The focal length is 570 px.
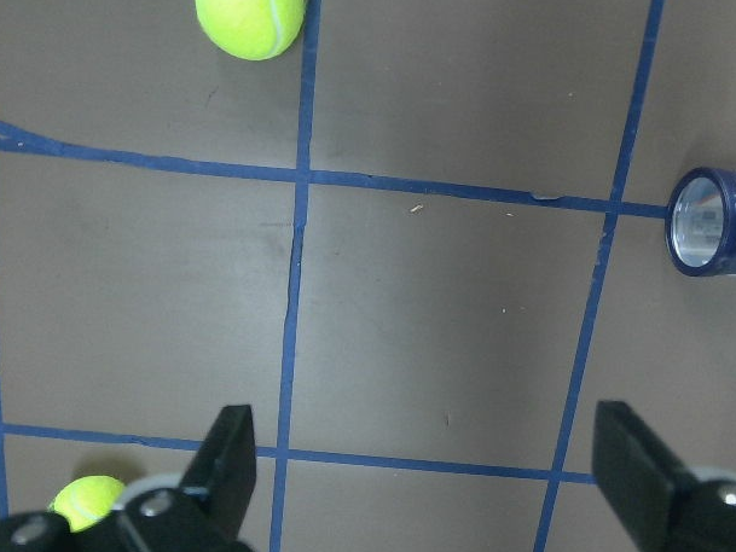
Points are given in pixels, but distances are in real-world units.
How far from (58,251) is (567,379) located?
42.0 centimetres

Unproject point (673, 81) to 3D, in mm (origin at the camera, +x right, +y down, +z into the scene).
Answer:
(223, -142, 405)

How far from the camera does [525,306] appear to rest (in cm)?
45.2

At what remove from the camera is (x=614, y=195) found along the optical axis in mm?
428

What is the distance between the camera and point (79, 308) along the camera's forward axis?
0.454m

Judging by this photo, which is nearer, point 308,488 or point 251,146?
point 251,146

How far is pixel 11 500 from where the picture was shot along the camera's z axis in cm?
50.2

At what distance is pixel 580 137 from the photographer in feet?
1.365

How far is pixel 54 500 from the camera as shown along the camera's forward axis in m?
0.501

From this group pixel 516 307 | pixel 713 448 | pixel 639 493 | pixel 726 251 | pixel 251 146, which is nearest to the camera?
pixel 639 493

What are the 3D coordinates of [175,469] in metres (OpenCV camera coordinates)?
(-0.165, 0.167, 0.492)

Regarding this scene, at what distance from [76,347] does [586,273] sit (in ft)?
1.357

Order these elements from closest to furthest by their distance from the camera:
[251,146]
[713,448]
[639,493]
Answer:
[639,493] < [251,146] < [713,448]

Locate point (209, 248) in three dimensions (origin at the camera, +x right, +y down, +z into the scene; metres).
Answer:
(-0.122, -0.021, 0.440)

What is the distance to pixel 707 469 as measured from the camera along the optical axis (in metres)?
0.491

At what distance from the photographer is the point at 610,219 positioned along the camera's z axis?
433mm

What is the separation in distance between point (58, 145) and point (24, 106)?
3.4cm

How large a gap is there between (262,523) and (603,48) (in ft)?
1.565

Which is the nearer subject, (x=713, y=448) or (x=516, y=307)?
(x=516, y=307)

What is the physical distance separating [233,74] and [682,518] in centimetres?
39.2

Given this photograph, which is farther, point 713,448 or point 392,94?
point 713,448

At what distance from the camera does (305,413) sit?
47.7cm

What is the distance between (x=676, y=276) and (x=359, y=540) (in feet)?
1.165
